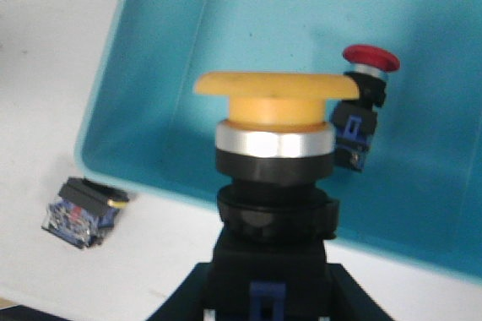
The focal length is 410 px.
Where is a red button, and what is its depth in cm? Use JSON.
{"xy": [370, 55], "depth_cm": 26.9}
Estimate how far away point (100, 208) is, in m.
0.29
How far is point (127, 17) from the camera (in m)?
0.22
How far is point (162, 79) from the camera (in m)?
0.28
